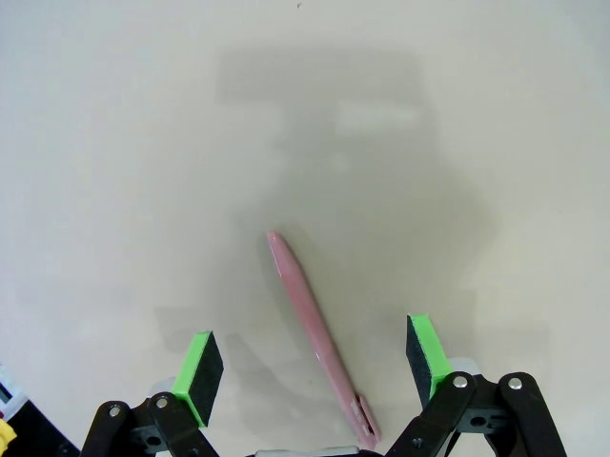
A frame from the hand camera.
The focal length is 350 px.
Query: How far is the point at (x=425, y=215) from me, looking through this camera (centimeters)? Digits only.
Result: 13.8
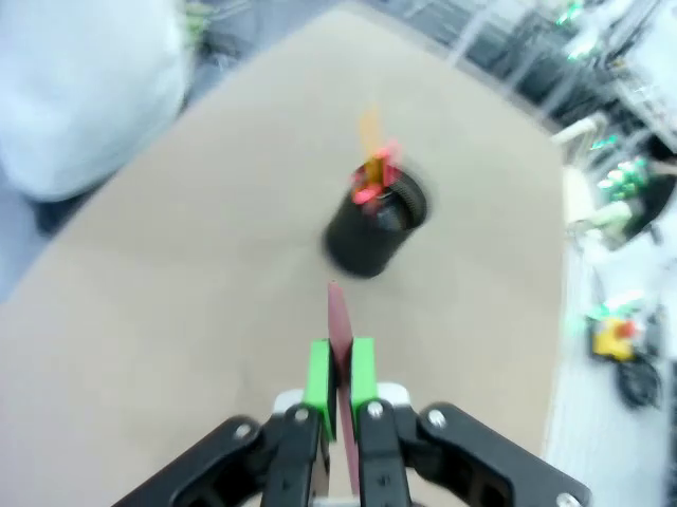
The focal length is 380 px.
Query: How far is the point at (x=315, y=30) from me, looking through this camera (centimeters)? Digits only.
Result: 63.4
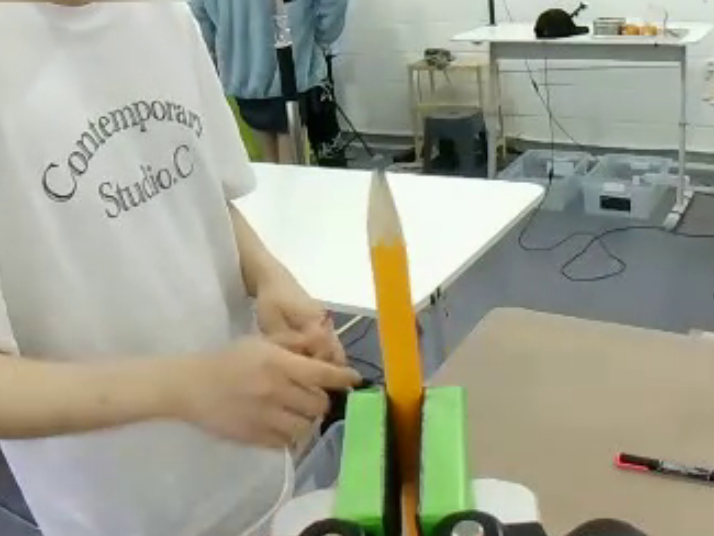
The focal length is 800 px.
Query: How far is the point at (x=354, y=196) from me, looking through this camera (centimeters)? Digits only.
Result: 163.2
